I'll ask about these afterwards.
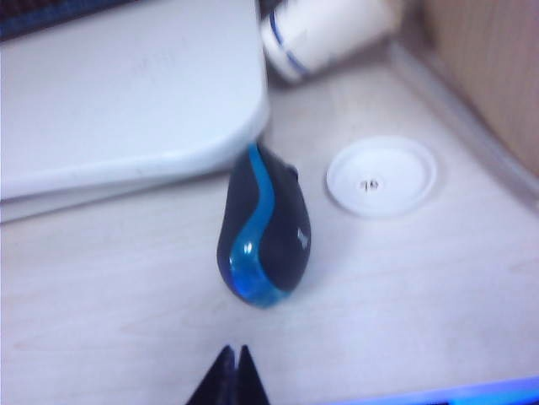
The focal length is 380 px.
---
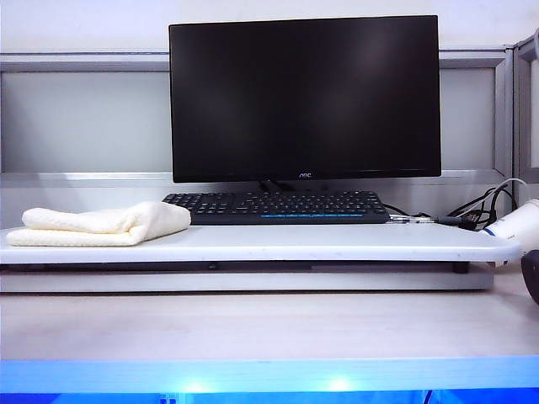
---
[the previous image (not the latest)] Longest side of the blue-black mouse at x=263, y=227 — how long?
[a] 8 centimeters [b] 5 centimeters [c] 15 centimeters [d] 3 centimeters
a
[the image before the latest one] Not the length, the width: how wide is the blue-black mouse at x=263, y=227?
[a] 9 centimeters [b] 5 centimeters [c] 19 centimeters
b
